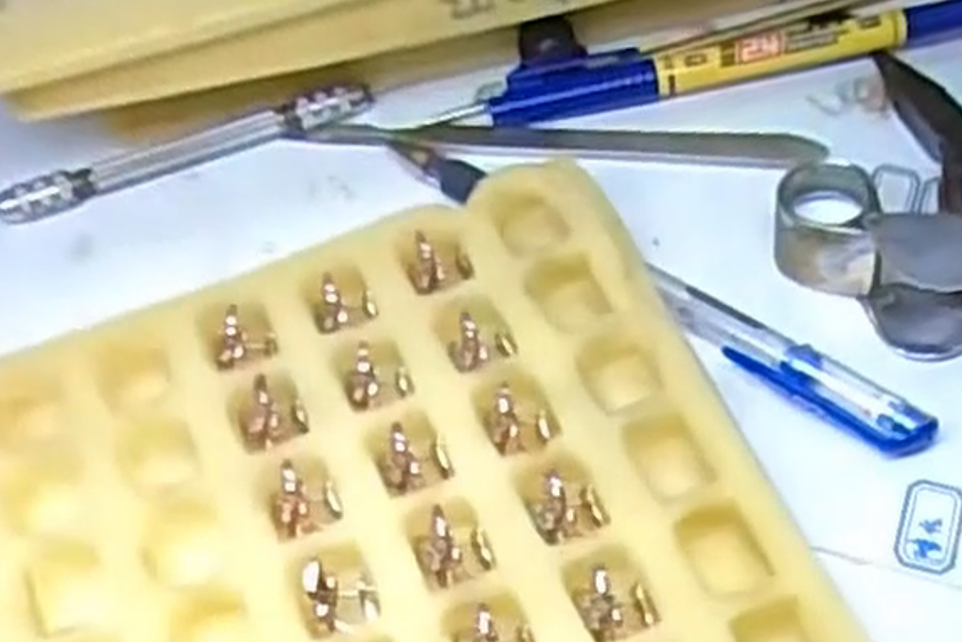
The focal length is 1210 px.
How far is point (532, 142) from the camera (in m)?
0.334
